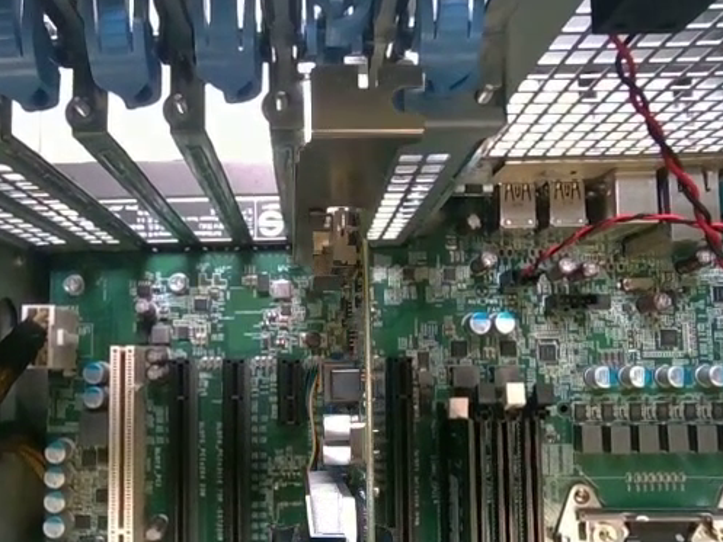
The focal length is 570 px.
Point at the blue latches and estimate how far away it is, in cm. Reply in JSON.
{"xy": [112, 34], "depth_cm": 10.1}
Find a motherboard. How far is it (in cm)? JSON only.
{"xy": [520, 310], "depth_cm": 22.0}
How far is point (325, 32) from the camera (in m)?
0.110
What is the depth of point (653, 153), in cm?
18.5
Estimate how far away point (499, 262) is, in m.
0.221
